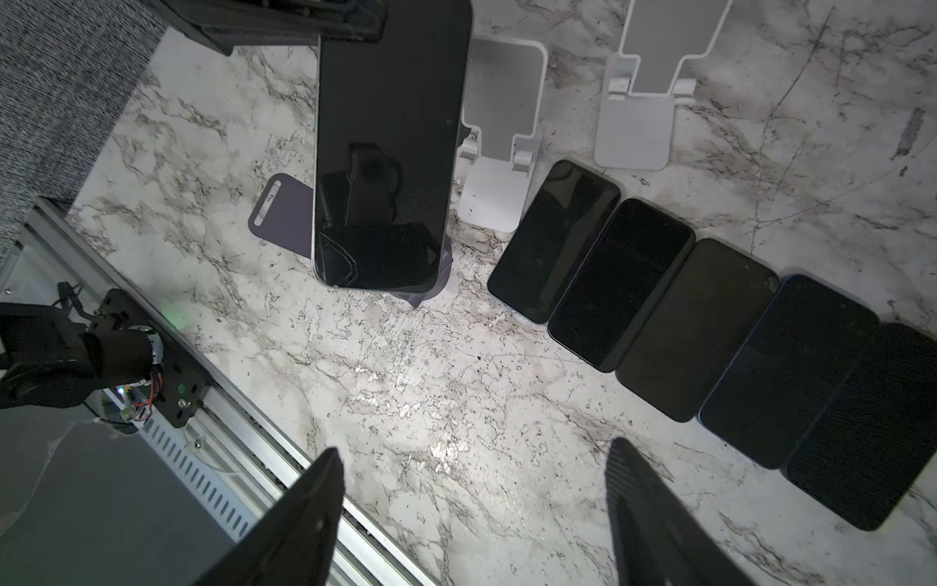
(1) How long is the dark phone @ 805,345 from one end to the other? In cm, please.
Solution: 14.5
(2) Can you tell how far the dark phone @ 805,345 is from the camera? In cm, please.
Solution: 27.1
